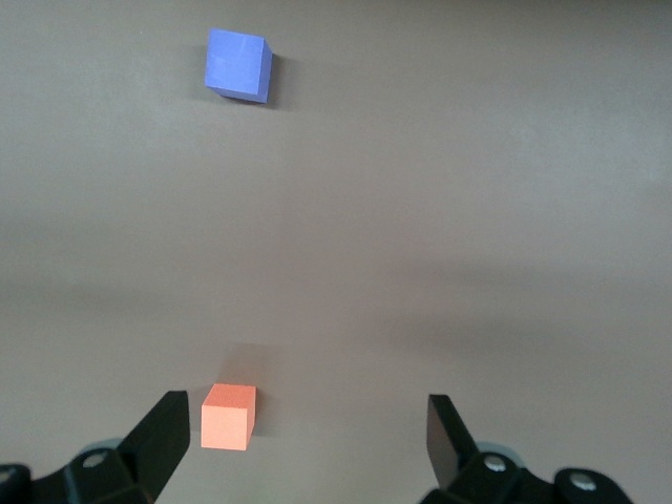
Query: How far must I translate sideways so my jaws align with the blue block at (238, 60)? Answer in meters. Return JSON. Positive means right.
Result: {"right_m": -0.095}
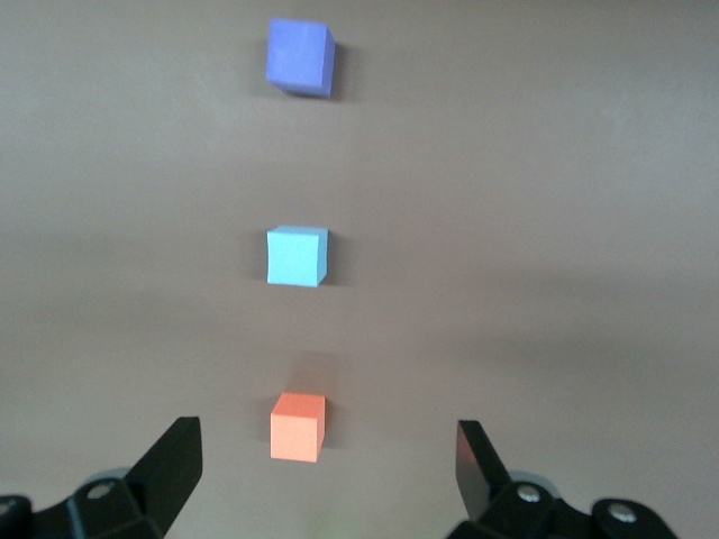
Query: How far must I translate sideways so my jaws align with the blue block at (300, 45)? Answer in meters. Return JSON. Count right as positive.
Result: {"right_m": -0.050}
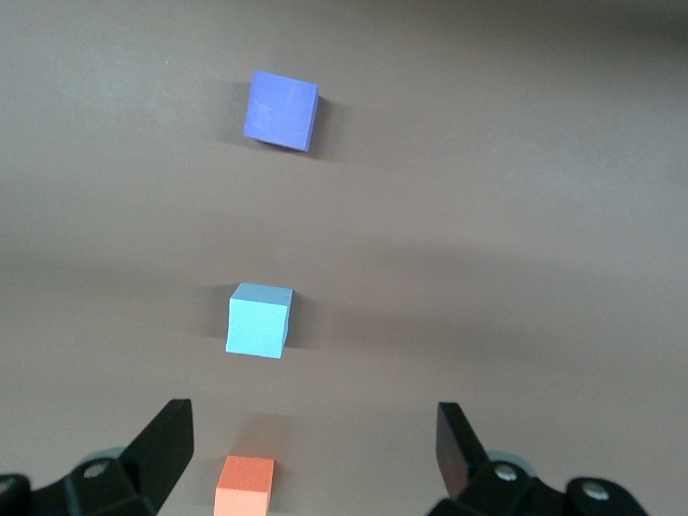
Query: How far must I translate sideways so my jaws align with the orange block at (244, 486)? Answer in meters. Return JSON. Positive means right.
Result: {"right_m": -0.108}
